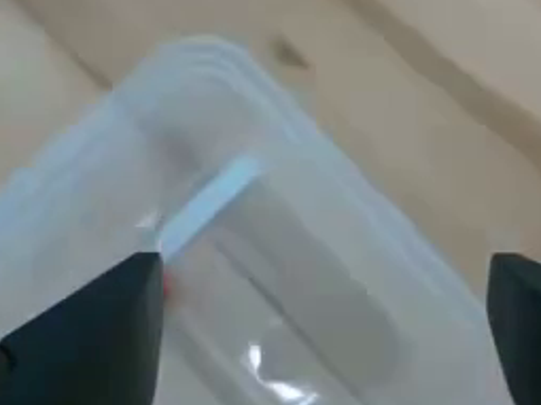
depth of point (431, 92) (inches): 11.9
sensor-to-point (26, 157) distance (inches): 12.9
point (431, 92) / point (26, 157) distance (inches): 7.5
